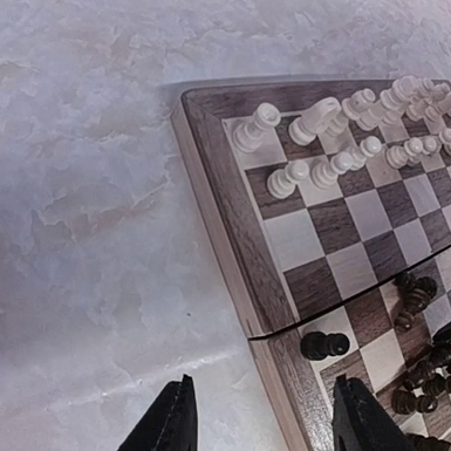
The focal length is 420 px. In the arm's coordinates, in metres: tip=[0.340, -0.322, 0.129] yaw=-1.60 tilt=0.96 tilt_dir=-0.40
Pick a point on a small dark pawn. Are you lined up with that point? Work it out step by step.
Small dark pawn: at (319, 344)
Where the gripper would land, going straight down: (156, 380)
Error right in the picture: about 0.074 m
Error up in the picture: about 0.018 m
Picture right, in the arm's axes = (cos(yaw), sin(yaw)) = (cos(-1.60), sin(-1.60)) = (-0.029, -1.000)
Picture up, in the arm's axes = (-sin(yaw), cos(yaw)) = (1.000, -0.029)
Move = error right * picture right + error up * picture up = 0.074 * (-0.029, -1.000) + 0.018 * (1.000, -0.029) = (0.016, -0.075) m
Goal = tip + move = (0.340, -0.322) + (0.016, -0.075) = (0.356, -0.397) m
Length of the move = sqrt(0.016^2 + (-0.075)^2) = 0.077 m
Lined up (within 0.02 m)? 0.077 >= 0.02, so no
